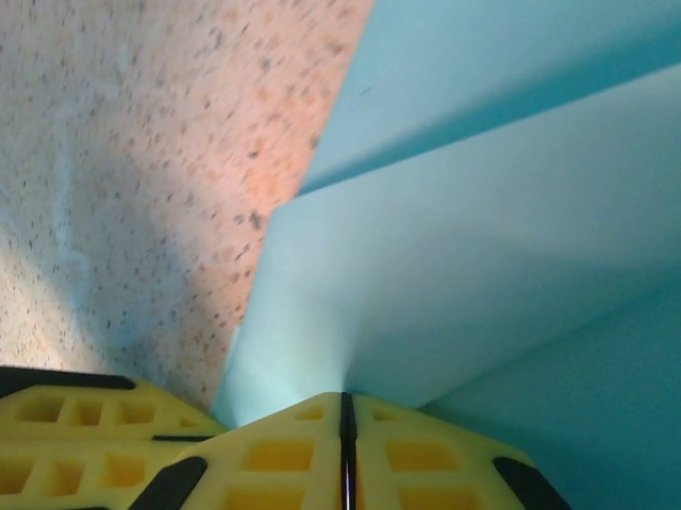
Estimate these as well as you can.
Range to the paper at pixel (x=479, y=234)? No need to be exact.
Its depth is about 0.07 m.
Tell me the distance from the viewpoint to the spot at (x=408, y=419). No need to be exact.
Looks like 0.07 m.
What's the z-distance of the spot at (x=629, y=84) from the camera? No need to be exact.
It's about 0.06 m away.
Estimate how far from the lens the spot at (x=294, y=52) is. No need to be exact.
Close to 0.09 m.
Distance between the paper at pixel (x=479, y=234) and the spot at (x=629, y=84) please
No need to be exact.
~0.03 m
